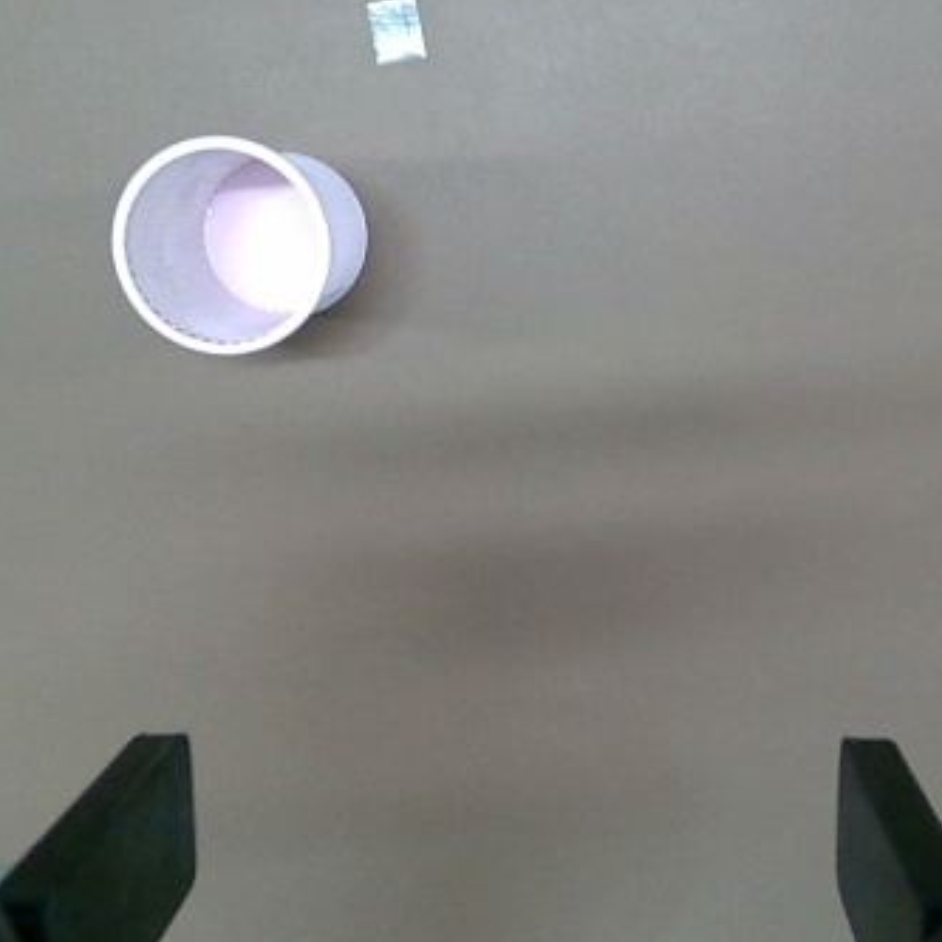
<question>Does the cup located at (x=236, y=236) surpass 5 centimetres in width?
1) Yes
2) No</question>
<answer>1</answer>
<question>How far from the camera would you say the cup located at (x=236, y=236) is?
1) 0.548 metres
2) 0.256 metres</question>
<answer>1</answer>
